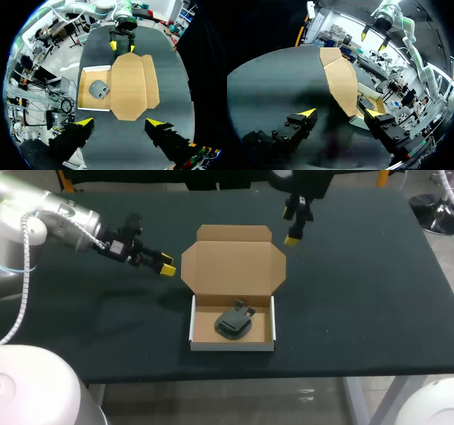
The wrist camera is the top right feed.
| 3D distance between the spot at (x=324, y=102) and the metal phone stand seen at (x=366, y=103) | 6 in |
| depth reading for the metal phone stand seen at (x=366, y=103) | 11 in |
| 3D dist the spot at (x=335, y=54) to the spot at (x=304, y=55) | 12 in |
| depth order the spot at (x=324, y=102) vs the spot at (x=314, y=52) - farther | the spot at (x=314, y=52) |
